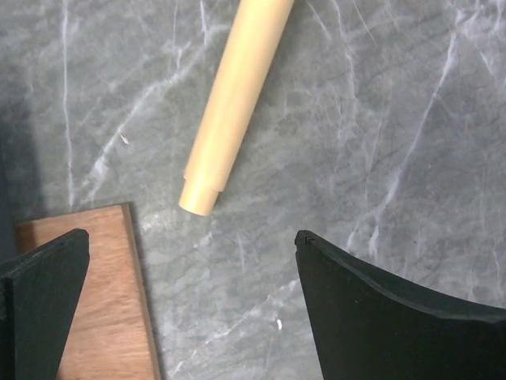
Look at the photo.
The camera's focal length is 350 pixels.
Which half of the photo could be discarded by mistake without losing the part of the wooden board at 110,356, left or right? Right
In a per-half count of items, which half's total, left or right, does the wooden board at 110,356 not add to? Right
